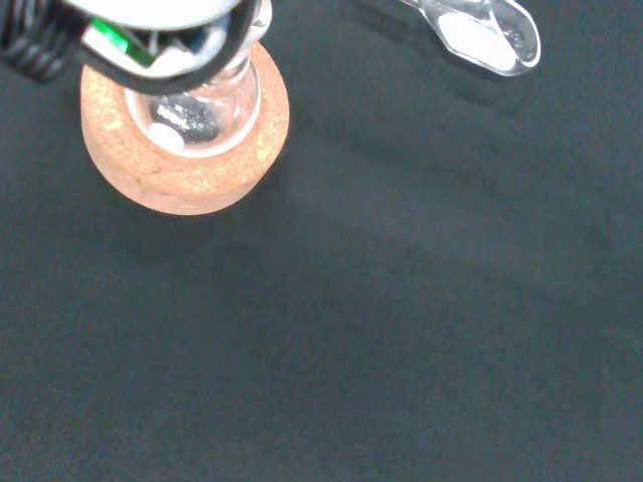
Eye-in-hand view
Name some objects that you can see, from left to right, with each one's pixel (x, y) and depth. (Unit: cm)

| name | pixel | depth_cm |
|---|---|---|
| round cork ring | [154, 178] | 22.3 |
| clear glass flask | [210, 119] | 22.8 |
| clear plastic spoon | [501, 37] | 33.0 |

